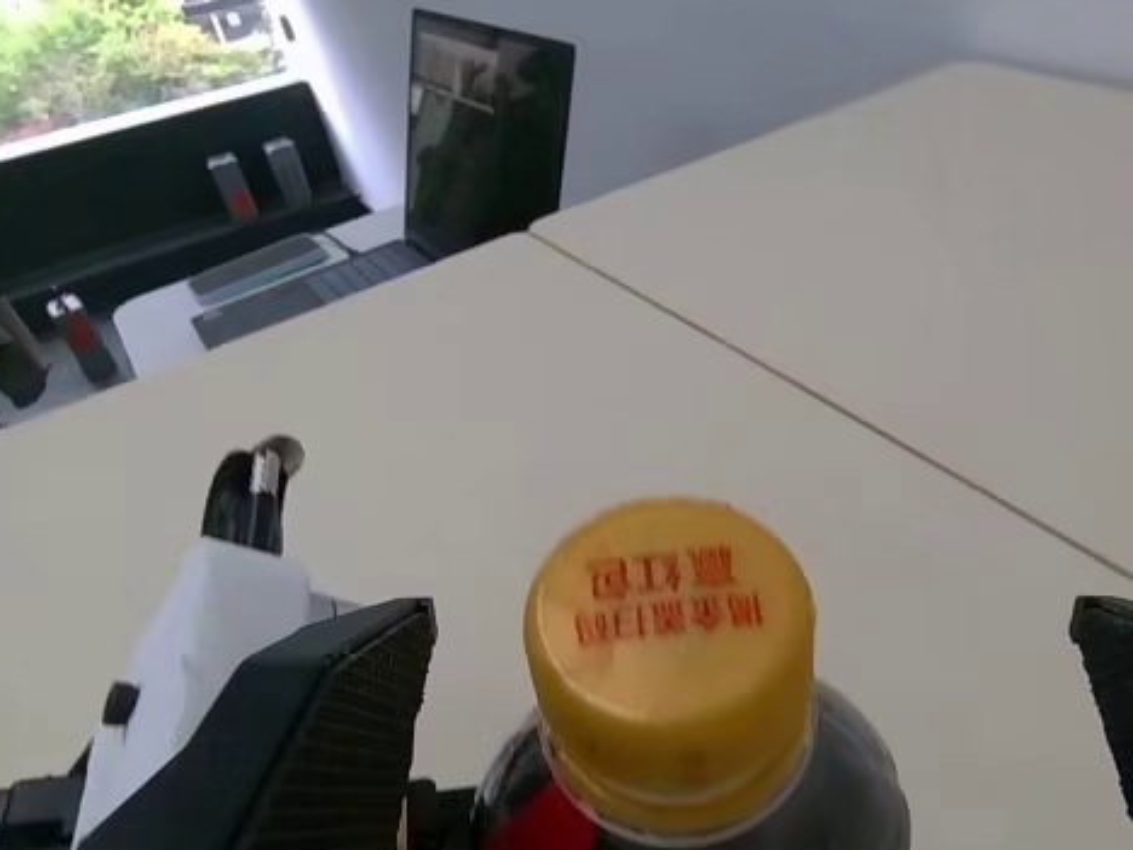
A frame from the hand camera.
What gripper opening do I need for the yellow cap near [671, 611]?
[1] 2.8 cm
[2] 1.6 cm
[1] 2.8 cm
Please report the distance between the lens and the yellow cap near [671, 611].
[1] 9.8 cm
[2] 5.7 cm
[1] 9.8 cm
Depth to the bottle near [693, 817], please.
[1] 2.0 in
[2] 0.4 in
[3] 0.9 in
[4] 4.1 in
[4] 4.1 in
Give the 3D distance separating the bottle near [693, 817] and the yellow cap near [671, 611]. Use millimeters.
24 mm
